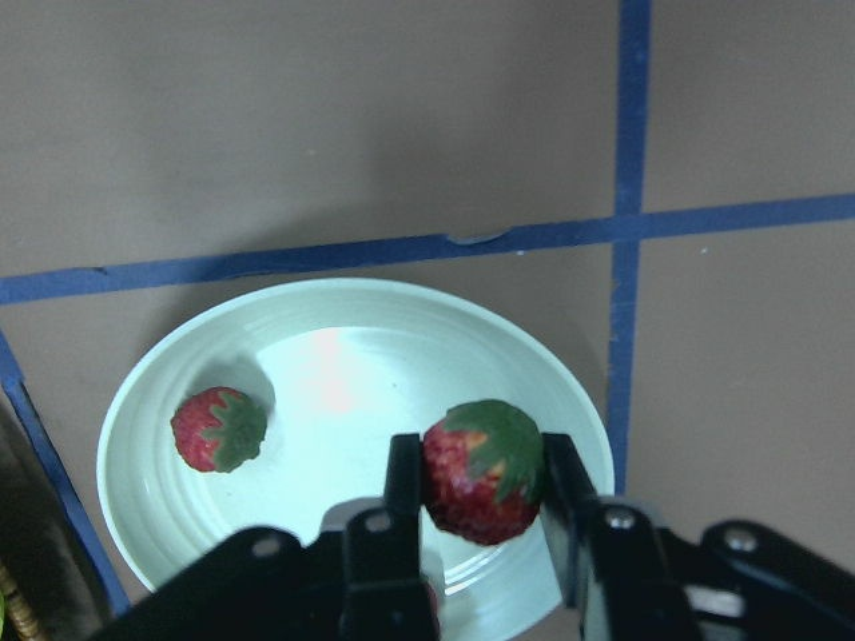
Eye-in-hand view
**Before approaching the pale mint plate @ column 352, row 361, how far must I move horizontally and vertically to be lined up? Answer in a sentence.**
Getting the TCP in line with the pale mint plate takes 4.5 centimetres left and 0.7 centimetres up.

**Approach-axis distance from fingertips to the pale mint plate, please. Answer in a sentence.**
Along the gripper's pointing direction, the pale mint plate lies ahead of the fingertips by 7.8 centimetres.

